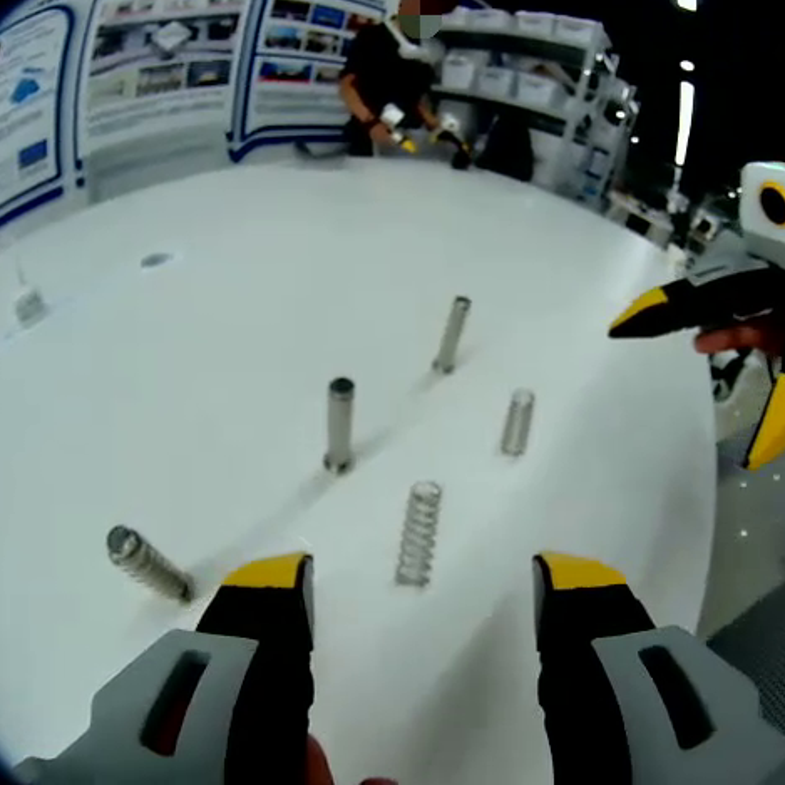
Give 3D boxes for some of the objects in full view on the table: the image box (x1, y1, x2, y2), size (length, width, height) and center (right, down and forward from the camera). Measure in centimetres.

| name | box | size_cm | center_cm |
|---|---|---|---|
| metal cylinder pin | [323, 377, 355, 474] | [1.2, 1.1, 5.8] | [-2.6, 2.0, 16.8] |

